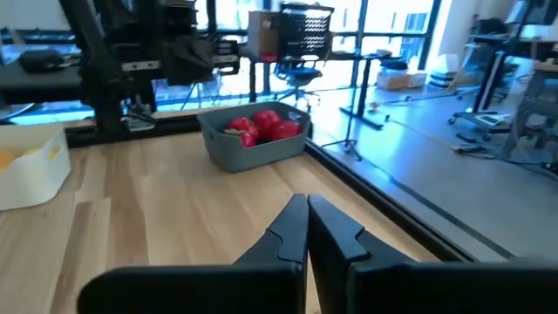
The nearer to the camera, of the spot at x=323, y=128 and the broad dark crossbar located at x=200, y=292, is the broad dark crossbar located at x=200, y=292.
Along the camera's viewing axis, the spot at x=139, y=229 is 369 millimeters out.
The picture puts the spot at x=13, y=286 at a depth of 287 millimeters.
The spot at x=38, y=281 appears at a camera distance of 293 millimeters.
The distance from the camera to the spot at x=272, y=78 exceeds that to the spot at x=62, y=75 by 2834 millimeters.
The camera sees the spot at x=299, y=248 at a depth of 65 millimeters.
